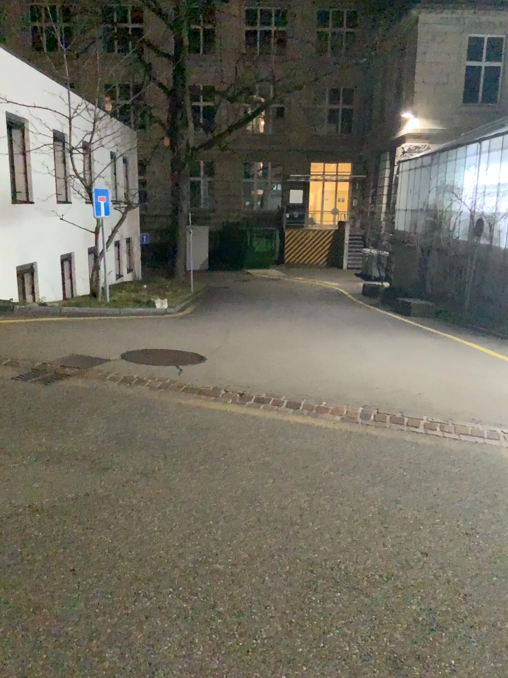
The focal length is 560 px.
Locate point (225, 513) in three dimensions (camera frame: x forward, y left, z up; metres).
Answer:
(3.16, 0.16, -1.02)

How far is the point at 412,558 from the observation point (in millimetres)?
2834

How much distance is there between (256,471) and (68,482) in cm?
118

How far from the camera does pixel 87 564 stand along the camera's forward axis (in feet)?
8.65

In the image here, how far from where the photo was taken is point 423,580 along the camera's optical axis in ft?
8.77

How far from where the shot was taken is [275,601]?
2473 millimetres

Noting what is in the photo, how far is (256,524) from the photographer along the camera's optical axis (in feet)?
10.1

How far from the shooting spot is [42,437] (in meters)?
4.04

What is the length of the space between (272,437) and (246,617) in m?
1.98

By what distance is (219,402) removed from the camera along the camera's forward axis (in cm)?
490

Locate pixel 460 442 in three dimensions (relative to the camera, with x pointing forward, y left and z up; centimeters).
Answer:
(433, -160, -85)

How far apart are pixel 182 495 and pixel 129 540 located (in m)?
0.54

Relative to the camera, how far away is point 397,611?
8.05ft

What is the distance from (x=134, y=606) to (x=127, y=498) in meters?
0.94

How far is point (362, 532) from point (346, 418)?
170 centimetres

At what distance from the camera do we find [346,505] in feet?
10.9

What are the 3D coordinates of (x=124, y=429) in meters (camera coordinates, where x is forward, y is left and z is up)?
(4.26, 0.97, -0.74)
